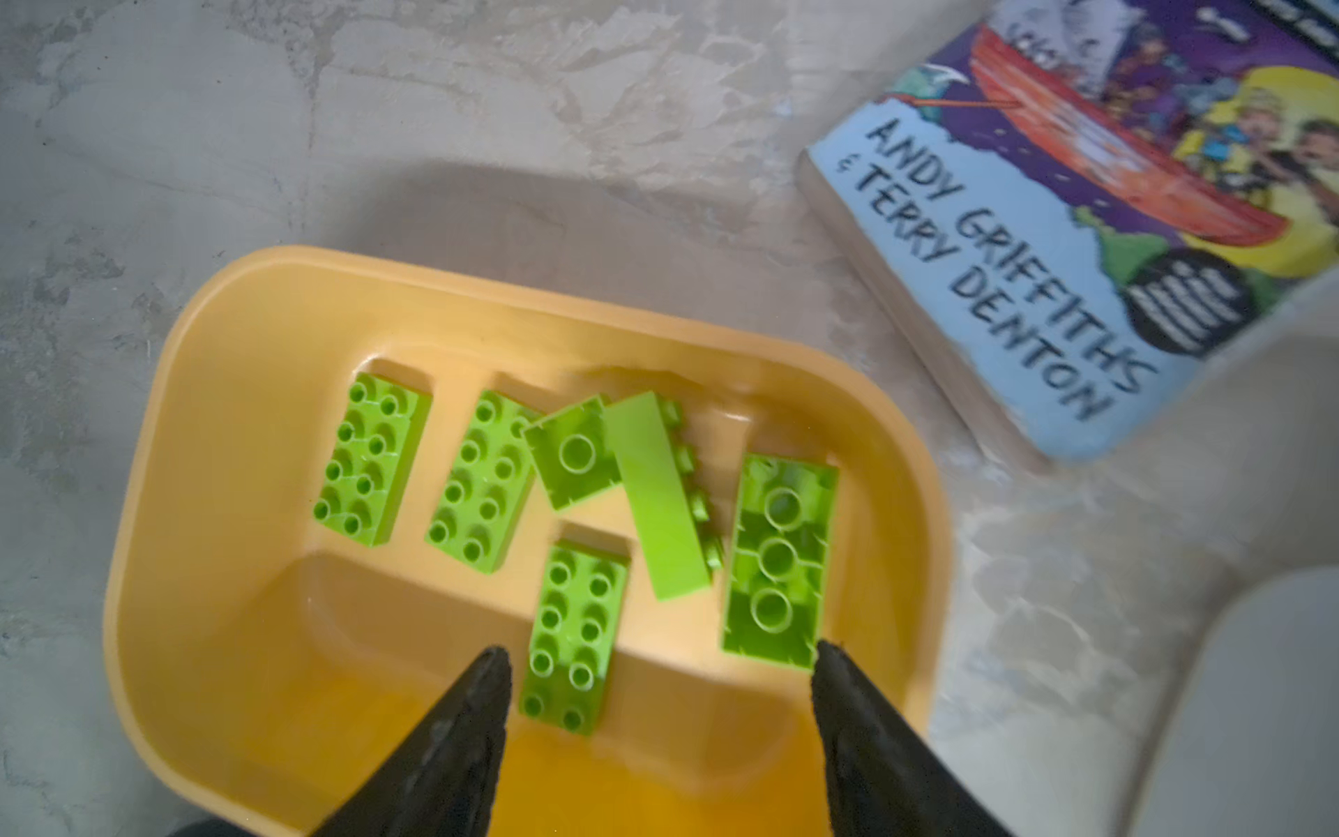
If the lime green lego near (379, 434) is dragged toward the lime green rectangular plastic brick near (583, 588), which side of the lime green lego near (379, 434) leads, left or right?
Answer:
right
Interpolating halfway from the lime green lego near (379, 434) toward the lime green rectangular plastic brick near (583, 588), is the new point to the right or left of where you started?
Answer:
right
